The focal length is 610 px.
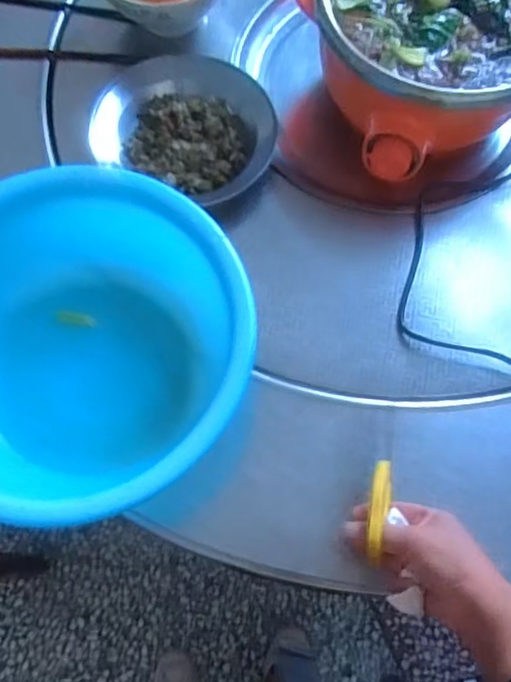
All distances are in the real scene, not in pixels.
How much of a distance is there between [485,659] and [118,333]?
0.423 meters

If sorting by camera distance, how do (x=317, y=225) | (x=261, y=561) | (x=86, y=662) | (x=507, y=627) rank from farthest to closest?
(x=86, y=662), (x=317, y=225), (x=261, y=561), (x=507, y=627)

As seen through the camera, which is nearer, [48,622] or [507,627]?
[507,627]

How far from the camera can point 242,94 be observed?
2.227ft

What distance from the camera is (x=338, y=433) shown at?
0.571 metres

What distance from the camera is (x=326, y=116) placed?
2.453 ft

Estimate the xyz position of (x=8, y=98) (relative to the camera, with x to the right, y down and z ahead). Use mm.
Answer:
(-278, -272, 706)

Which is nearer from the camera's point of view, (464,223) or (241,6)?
(464,223)

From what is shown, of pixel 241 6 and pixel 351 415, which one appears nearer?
pixel 351 415

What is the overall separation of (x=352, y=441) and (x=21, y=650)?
94.3 cm

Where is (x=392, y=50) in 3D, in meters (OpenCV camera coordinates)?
(0.137, -0.287, 0.621)

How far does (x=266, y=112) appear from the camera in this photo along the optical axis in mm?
666

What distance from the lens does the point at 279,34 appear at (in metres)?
0.753

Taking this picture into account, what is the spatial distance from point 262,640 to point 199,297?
0.864m

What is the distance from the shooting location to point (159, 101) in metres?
0.683

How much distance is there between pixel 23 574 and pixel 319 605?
1.955 ft

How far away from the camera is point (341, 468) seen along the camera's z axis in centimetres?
56.2

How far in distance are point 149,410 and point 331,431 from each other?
174mm

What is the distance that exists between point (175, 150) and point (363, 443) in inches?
14.56

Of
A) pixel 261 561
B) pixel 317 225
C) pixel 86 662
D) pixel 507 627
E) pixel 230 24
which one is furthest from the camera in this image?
pixel 86 662

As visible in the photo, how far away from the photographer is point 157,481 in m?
0.457

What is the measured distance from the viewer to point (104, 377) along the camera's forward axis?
59.2 centimetres

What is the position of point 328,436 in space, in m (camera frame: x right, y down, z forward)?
(0.070, 0.091, 0.571)
